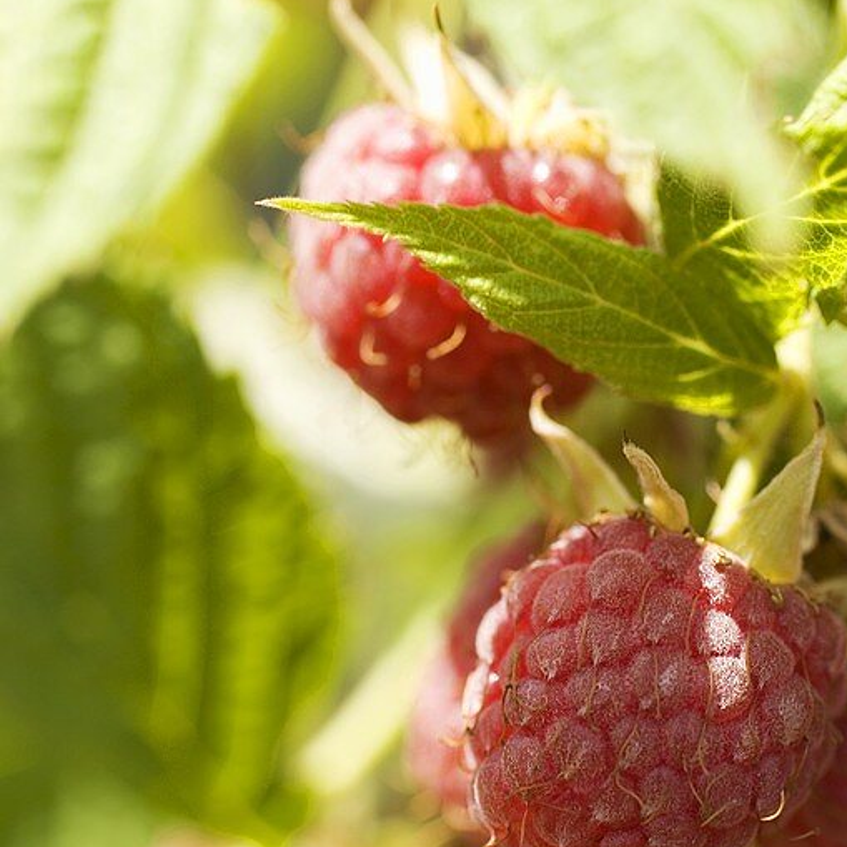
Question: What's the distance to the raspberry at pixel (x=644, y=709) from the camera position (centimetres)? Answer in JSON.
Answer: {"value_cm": 12.9}

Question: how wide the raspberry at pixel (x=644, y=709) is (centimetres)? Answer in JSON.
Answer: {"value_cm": 1.7}

